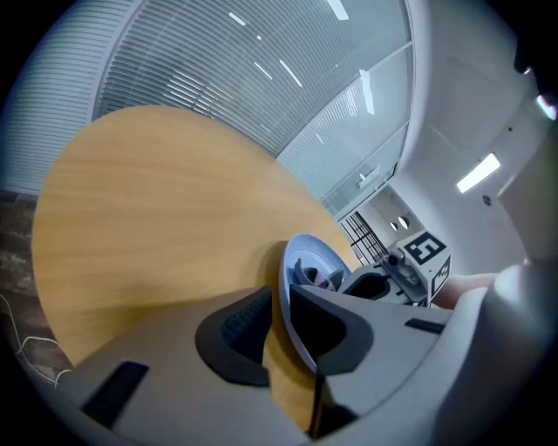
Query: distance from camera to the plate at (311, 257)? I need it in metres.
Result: 0.26 metres
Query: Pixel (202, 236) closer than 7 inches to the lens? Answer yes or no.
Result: Yes
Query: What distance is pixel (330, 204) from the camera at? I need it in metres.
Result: 2.11 metres
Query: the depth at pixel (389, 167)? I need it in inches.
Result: 80 inches
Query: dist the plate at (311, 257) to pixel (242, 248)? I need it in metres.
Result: 0.15 metres
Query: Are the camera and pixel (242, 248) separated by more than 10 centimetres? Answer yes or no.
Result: Yes
